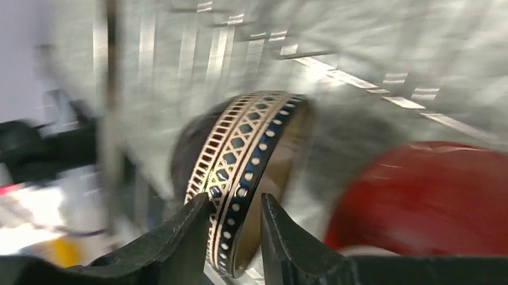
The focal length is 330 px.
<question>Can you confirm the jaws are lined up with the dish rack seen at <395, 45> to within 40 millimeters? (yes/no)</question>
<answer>no</answer>
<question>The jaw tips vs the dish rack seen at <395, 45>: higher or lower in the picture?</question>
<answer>lower</answer>
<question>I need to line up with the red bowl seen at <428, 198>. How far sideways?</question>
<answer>right: 7.6 centimeters</answer>
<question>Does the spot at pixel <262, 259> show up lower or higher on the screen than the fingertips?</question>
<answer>lower</answer>
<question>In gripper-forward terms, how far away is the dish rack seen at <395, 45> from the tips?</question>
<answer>9.2 centimeters</answer>
